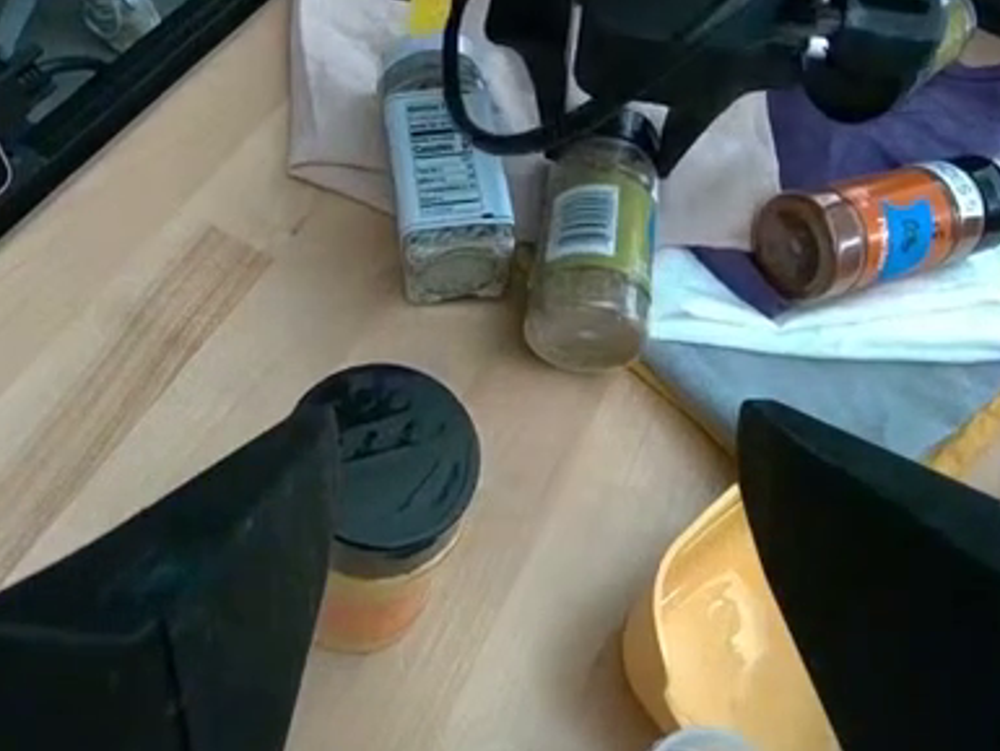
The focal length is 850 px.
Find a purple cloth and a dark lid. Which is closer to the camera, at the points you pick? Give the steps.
Purple cloth: at (975, 110), depth ≈ 41.8 cm
Dark lid: at (409, 469), depth ≈ 18.4 cm
Comparison: 18.4 < 41.8
Answer: dark lid
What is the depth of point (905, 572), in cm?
7.3
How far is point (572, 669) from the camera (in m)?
0.27
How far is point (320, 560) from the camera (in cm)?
9.8
